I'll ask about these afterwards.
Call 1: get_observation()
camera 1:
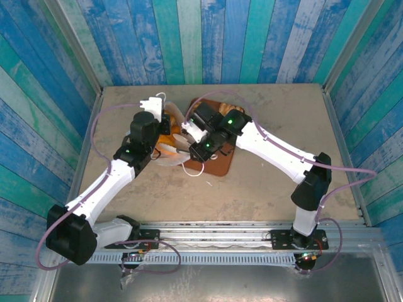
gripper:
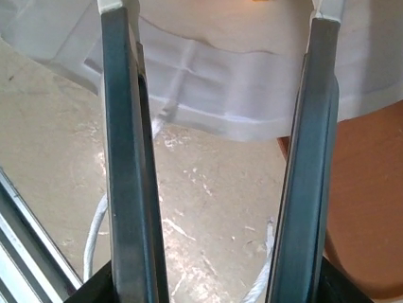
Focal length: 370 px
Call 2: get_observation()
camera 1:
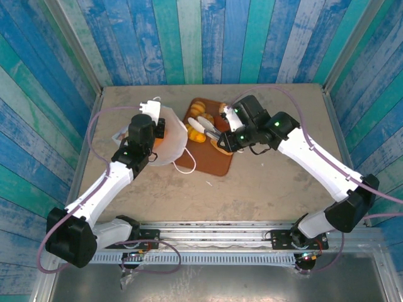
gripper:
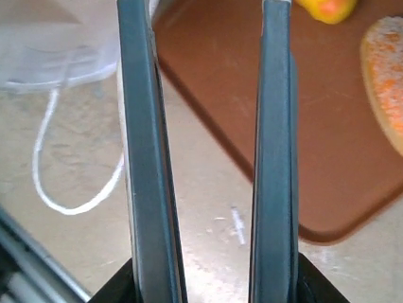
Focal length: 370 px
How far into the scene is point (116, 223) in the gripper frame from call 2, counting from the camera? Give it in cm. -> About 38.2 cm.
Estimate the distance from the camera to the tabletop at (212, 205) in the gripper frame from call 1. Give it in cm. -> About 29.6 cm.
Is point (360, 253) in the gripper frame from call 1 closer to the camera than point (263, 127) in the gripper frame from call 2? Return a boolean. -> False
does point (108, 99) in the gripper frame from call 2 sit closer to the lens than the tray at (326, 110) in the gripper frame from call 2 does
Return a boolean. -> False
